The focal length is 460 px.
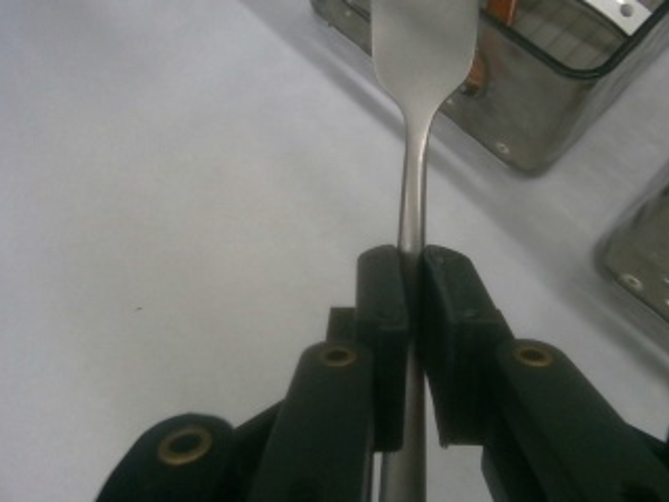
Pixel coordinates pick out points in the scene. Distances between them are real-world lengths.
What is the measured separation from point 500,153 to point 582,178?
3.8 centimetres

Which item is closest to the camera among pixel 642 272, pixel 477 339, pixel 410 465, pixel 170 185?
pixel 477 339

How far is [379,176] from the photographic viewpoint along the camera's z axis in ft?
0.690

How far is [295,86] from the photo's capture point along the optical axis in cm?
23.1

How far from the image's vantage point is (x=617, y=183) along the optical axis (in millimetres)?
187

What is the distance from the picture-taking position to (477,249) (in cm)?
19.3

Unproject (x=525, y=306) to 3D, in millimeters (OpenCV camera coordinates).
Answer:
(80, 23, 183)

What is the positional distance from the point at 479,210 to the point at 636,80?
0.094 m

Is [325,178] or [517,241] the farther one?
[325,178]

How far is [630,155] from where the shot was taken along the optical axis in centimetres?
18.9

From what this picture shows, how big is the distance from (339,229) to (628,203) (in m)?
0.125

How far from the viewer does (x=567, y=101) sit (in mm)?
134

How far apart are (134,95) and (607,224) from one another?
24.2 centimetres

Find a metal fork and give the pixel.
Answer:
(414,157)

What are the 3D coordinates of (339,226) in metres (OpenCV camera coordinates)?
(0.003, -0.011, 0.209)

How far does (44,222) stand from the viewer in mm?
242

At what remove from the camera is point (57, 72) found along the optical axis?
0.869 feet

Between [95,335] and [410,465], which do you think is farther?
[95,335]
